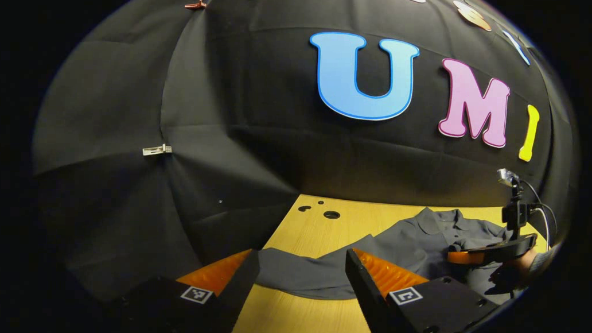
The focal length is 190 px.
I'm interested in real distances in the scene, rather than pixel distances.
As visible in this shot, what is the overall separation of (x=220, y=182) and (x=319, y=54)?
1.850 feet

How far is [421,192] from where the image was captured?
56.3cm

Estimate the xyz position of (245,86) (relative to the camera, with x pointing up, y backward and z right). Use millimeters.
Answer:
(292, -524, -165)

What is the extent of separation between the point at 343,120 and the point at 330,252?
413mm

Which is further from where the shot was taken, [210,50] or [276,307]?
[210,50]

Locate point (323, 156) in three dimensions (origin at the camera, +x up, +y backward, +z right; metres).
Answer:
(0.038, -0.598, 0.091)

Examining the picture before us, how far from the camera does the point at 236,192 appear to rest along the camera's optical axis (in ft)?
2.072

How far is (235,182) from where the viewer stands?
626 millimetres

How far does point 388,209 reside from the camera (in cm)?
58.8

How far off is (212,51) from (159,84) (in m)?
0.220

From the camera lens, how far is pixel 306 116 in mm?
537

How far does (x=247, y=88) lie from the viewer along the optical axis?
1.729 ft

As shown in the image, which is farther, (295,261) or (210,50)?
(210,50)

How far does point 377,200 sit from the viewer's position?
0.636 meters

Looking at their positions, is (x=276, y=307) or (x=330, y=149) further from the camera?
(x=330, y=149)

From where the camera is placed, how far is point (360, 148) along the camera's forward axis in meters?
0.551

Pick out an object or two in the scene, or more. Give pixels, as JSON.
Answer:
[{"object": "table", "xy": [304, 326]}]

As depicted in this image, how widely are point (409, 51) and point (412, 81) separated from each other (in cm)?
12.0
